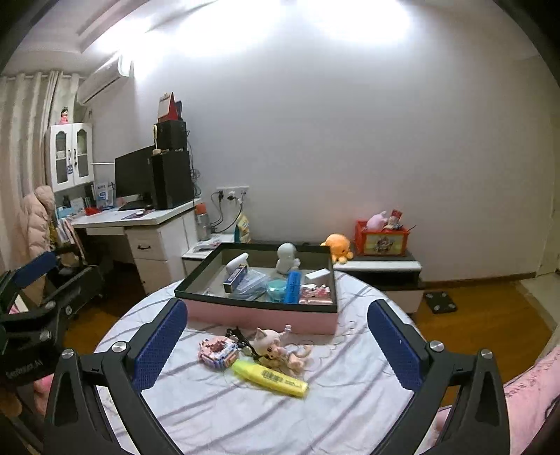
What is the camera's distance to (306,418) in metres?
0.183

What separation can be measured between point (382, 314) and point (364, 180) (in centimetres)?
139.0

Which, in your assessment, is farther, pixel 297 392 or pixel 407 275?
pixel 407 275

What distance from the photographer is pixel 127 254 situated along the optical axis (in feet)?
6.482

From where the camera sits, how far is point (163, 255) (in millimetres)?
1125

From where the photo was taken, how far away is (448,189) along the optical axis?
46.38 inches

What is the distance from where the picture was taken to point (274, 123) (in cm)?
126.7

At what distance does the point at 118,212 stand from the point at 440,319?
255.1 cm

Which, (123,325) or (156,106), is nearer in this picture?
(123,325)

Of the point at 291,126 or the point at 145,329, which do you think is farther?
the point at 291,126

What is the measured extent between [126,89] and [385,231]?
8.270 feet

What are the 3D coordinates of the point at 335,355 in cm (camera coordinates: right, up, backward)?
(8.6, -16.8, -27.2)

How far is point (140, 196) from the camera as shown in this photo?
156.6 cm

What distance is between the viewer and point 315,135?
1.255m

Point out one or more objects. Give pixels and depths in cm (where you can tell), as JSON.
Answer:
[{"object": "white figurine", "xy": [286, 259], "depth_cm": 48.3}, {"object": "low black-and-white cabinet", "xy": [385, 267], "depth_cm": 108.7}, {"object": "yellow highlighter", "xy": [271, 378], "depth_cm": 23.3}, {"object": "white wall-mounted air conditioner", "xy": [101, 82]}, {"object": "pink-sided tray", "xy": [259, 316], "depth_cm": 32.5}, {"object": "white glass-door cabinet", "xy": [70, 157]}]

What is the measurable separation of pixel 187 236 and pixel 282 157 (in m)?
0.814

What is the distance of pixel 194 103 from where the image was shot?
1.288m

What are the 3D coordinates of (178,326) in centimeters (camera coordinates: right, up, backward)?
(-4.9, -4.3, -9.4)
